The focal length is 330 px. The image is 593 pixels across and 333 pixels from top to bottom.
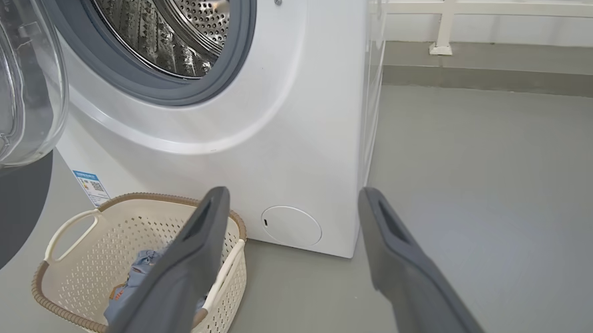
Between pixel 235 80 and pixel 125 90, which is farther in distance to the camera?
pixel 125 90

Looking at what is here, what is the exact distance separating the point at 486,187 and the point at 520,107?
39.4 centimetres

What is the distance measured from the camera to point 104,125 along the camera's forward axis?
0.511m

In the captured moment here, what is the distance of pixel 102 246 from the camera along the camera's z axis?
0.537m

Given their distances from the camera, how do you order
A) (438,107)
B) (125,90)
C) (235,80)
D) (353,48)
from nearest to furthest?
(353,48)
(235,80)
(125,90)
(438,107)

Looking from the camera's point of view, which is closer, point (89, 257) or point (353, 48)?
point (353, 48)

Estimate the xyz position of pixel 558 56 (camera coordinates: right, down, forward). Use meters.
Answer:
(0.819, -0.342, 1.016)

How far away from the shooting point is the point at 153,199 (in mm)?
554

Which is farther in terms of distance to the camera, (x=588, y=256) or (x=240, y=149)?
(x=588, y=256)

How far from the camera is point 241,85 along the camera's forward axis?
0.415 meters

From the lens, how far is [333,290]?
54.0cm

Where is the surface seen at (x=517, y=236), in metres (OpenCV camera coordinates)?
(0.386, 0.122, 0.595)

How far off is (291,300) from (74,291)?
32.8 cm

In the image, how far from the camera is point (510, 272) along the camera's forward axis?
54.3 centimetres

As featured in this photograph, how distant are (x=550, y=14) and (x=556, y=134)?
403mm

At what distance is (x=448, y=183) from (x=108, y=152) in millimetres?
668

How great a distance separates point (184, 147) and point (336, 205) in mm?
247

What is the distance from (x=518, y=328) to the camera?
1.563ft

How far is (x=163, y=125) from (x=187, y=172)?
0.084m

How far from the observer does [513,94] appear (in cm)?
99.4

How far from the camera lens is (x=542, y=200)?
25.82 inches

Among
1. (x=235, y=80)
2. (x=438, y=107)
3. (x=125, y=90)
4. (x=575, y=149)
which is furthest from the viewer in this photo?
(x=438, y=107)

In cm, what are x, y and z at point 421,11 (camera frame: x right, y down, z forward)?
(38.8, -48.0, 99.9)
